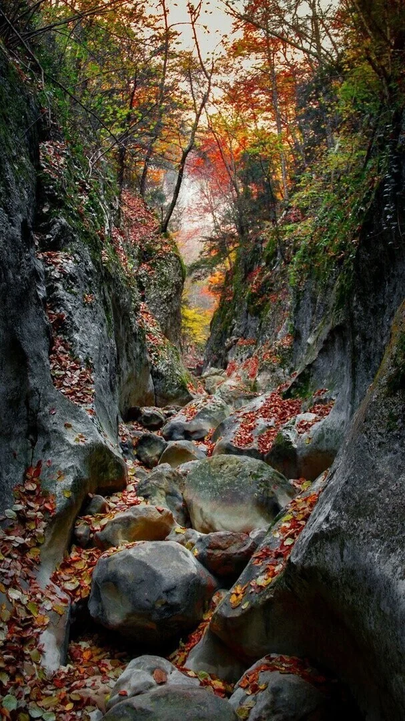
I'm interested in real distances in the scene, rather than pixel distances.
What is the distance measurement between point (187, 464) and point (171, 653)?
3.95 m

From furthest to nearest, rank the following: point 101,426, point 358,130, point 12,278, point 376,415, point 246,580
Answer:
1. point 358,130
2. point 101,426
3. point 12,278
4. point 246,580
5. point 376,415

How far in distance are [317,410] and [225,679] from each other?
218 inches

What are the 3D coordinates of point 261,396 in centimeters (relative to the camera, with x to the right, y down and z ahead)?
(161, 100, 1230)

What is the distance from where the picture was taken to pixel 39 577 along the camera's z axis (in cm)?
509

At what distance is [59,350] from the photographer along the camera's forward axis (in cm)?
767

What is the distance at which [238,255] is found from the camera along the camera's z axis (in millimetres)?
24734

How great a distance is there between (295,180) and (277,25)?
823 centimetres

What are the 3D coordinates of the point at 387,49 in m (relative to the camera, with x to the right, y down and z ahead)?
(2.61, -4.39, 6.34)

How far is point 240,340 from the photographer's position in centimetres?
2178

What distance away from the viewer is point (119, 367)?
1074 cm

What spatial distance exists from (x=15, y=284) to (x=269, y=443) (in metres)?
5.92

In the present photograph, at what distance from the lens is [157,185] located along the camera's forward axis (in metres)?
26.3

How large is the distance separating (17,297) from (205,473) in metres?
3.88

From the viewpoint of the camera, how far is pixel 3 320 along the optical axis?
567 centimetres

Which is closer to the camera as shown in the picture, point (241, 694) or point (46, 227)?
point (241, 694)

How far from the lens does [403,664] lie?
2.52m

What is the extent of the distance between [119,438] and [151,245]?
11992 mm

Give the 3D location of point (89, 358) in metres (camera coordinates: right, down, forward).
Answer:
(-2.06, -0.03, 8.18)

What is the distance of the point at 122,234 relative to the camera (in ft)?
52.1

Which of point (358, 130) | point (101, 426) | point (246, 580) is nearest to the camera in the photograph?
point (246, 580)

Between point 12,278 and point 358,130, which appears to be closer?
point 12,278
